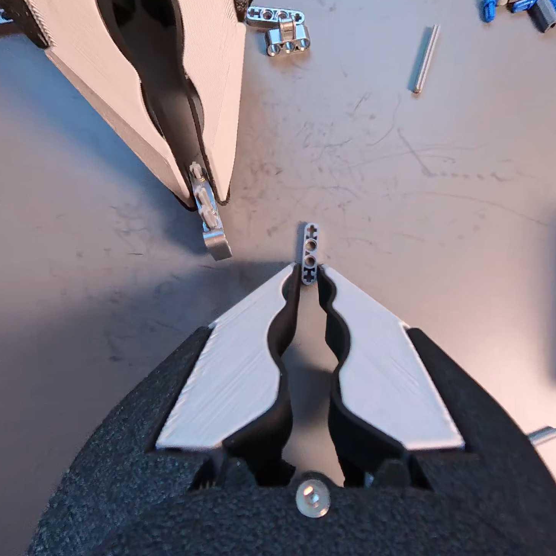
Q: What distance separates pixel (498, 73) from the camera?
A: I'd say 165 mm.
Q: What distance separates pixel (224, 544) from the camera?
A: I'd say 44 mm.
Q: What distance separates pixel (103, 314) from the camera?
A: I'd say 160 mm.
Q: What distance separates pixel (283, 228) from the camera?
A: I'd say 160 mm.
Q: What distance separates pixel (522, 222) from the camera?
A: I'd say 149 mm.
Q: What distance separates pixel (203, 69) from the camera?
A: I'd say 122 mm.
